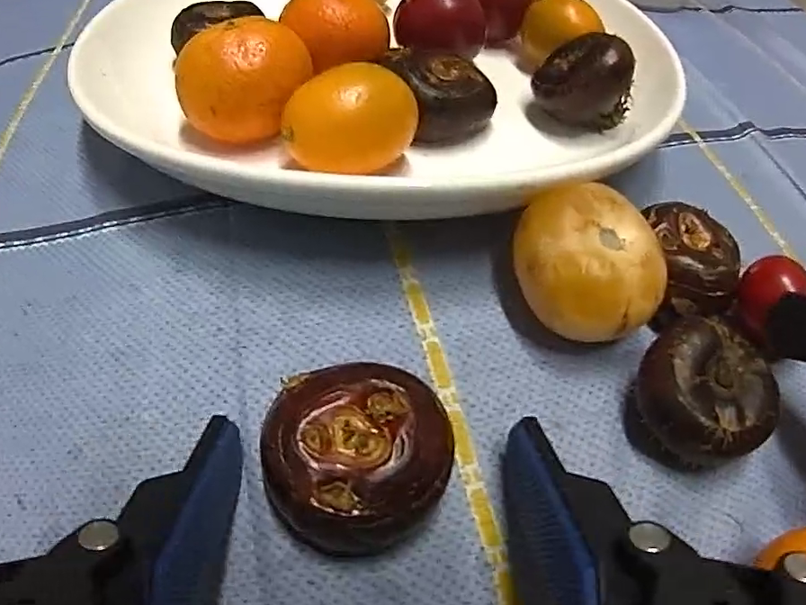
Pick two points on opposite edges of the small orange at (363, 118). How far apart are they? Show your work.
True size ≈ 4.0 cm
Edges: (283, 112), (418, 123)
Size in pixels = √((418 - 283)² + (123 - 112)²) = 135 px
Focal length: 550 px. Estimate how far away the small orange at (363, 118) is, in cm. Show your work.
Depth = focal length × true size / size in pixels = 550 × 4.0 / 135 = 16.3 cm
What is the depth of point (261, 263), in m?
0.162
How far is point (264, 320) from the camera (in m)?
0.150
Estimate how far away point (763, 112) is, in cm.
24.4
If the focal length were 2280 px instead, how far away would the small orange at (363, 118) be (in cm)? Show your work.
Depth = focal length × true size / size in pixels = 2280 × 4.0 / 135 = 67.6 cm
